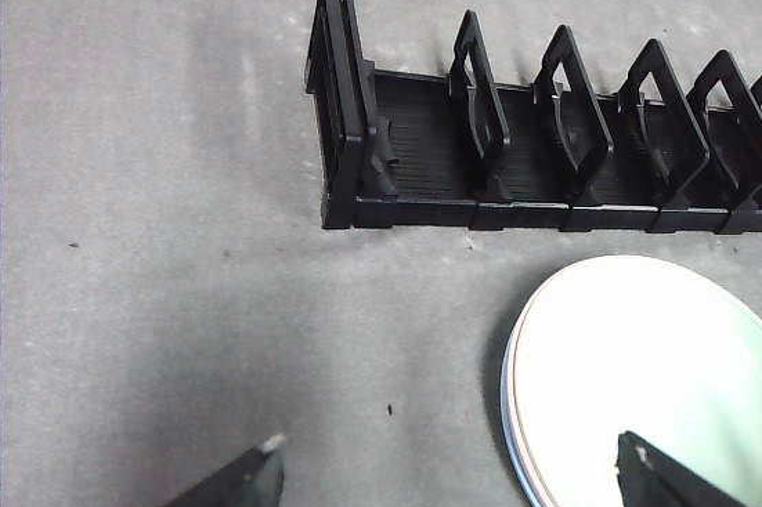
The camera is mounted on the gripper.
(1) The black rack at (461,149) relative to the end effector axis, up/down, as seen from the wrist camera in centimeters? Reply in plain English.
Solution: Nudge it 2.0 cm up.
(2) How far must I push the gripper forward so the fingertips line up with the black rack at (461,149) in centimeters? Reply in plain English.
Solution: About 32.4 cm, forward only.
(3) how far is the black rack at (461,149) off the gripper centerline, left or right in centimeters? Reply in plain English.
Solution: Approximately 0.5 cm to the right.
